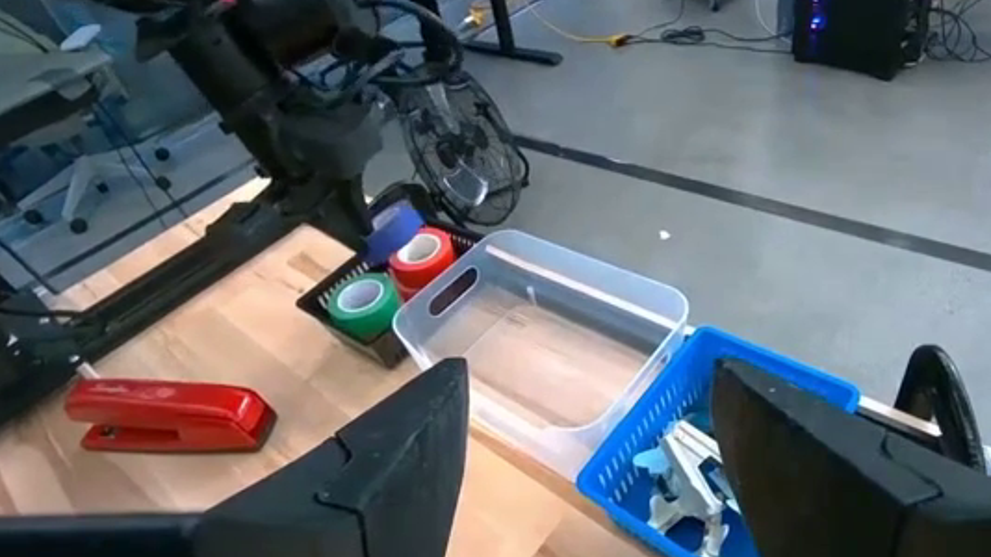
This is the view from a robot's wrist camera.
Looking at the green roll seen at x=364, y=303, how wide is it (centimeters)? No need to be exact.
6
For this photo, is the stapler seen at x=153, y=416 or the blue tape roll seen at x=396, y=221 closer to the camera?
stapler
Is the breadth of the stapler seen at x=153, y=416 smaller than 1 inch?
no
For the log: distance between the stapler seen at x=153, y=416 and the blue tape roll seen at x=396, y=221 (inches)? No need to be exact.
10
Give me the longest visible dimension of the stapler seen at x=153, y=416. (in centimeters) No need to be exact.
17
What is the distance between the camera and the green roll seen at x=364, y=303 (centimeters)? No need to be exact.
54
